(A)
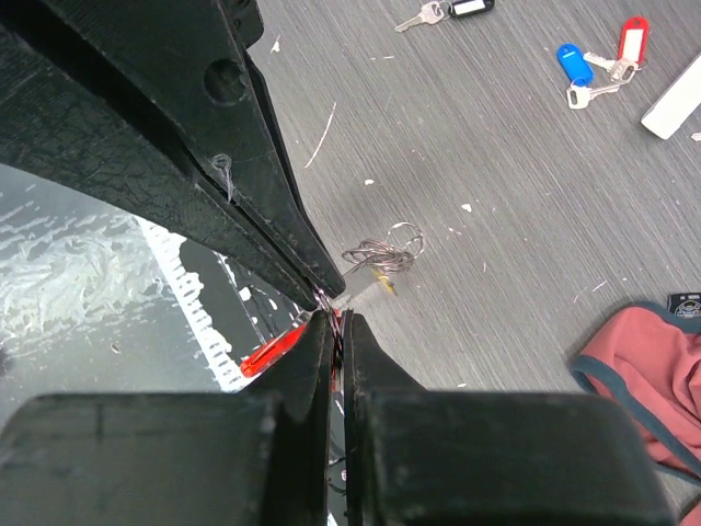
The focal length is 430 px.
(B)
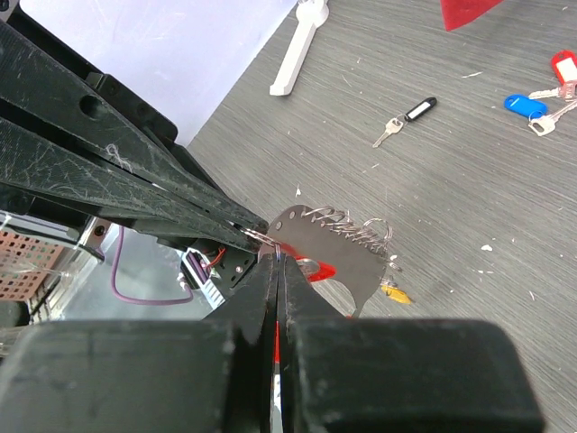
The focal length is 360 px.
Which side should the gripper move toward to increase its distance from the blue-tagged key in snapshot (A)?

Left

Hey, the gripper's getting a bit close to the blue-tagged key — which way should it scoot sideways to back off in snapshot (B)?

Left

